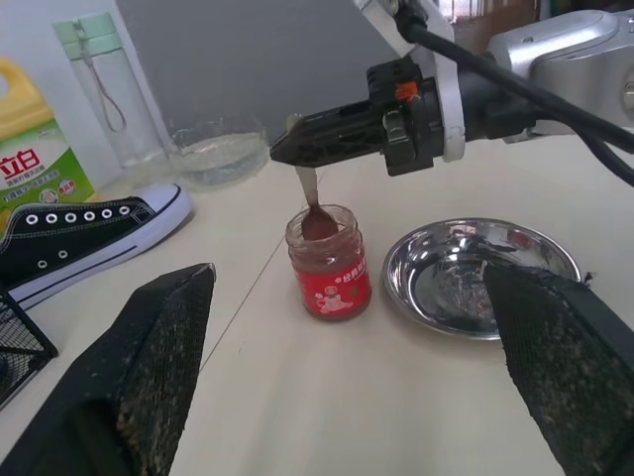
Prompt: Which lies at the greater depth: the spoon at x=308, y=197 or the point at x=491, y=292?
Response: The spoon at x=308, y=197.

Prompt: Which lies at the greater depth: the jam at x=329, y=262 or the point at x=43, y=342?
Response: The point at x=43, y=342.

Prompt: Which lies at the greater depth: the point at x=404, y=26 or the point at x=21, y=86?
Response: The point at x=21, y=86.

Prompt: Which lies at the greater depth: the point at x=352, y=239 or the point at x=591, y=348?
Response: The point at x=352, y=239.

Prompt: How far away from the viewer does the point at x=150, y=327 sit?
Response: ~0.066 meters.

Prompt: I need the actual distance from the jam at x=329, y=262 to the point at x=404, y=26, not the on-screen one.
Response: ~0.152 meters.

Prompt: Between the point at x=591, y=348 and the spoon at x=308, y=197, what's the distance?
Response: ~0.232 meters.

